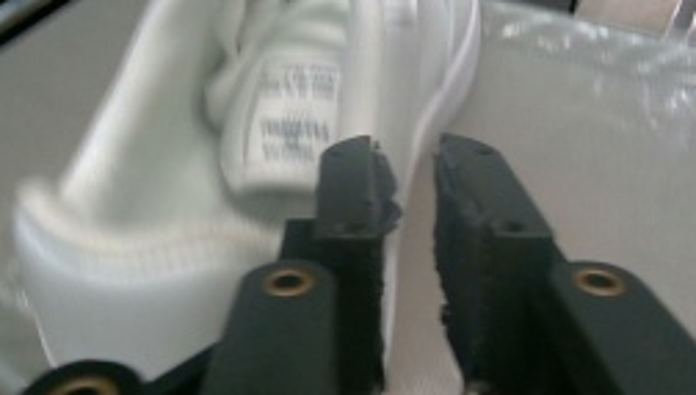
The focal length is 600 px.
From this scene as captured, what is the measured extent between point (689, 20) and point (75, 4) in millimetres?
1582

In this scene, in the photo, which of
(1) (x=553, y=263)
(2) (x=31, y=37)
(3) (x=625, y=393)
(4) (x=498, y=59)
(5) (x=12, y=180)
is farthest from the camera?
(2) (x=31, y=37)

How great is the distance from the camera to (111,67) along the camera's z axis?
301mm

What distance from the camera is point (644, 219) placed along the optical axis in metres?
0.219

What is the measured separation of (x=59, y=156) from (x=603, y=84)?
0.799 ft

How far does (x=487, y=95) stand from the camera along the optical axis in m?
0.266

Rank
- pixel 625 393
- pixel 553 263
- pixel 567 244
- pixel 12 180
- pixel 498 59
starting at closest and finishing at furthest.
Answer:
pixel 625 393 < pixel 553 263 < pixel 567 244 < pixel 12 180 < pixel 498 59

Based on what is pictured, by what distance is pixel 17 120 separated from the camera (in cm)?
28.2

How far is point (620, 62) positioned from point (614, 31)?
18 millimetres

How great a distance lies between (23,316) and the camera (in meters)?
0.211

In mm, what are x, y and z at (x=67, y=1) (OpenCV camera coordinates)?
(-178, -125, 372)

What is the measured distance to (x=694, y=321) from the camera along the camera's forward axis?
0.194 m

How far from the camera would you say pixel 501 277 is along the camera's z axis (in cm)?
7.8

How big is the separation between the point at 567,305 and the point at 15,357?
19.0 centimetres

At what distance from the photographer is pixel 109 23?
32.6cm

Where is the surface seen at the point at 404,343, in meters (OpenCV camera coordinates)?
(0.018, 0.047, 0.198)

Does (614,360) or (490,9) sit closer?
(614,360)

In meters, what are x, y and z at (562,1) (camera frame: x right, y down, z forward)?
(0.600, -0.550, 1.633)

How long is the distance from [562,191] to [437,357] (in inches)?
3.28

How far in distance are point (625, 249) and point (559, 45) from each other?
0.112m

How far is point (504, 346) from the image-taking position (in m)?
0.080

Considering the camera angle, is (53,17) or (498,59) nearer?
(498,59)

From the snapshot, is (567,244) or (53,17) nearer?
(567,244)
